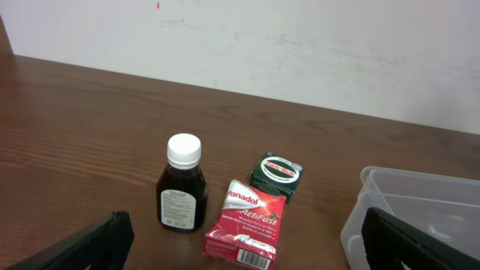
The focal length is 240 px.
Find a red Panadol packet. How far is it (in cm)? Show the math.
Location: (242, 236)
Endpoints: (219, 217), (278, 234)
Apparent size = √((278 − 219)² + (234 − 217)²) = 61 px
Physical size ≈ 6.2 cm
Distance from the camera = focal length × physical size ÷ apparent size = 240 × 6.2 ÷ 61 = 24.4 cm
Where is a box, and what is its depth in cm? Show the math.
Location: (275, 175)
Endpoints: (256, 166), (297, 185)
Apparent size = √((297 − 256)² + (185 − 166)²) = 45 px
Physical size ≈ 6.0 cm
Distance from the camera = focal length × physical size ÷ apparent size = 240 × 6.0 ÷ 45 = 32.0 cm
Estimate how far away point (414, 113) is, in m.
0.62
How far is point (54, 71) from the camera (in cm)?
54.9
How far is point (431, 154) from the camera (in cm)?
51.9
